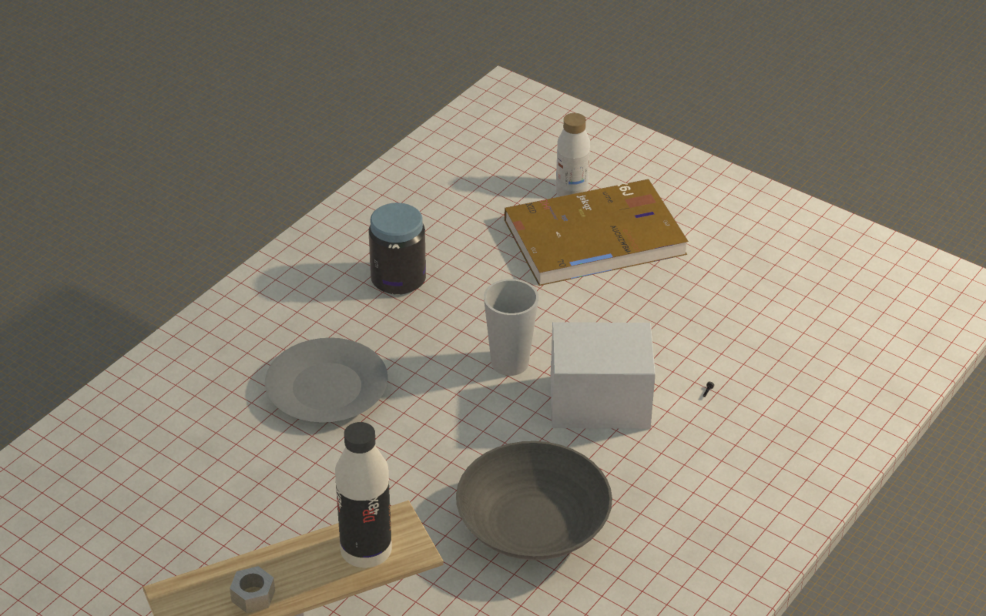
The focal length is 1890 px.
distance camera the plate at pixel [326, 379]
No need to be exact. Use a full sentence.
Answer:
The camera is separated from the plate at pixel [326, 379] by 2.3 meters.
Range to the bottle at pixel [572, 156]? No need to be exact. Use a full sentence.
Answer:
The depth of the bottle at pixel [572, 156] is 2.5 meters.
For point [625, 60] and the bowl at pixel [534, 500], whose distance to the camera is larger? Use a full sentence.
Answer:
Between the bowl at pixel [534, 500] and point [625, 60], the one that lies farther from the camera is point [625, 60].
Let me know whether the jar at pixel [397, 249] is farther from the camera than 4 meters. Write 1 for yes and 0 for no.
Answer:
0
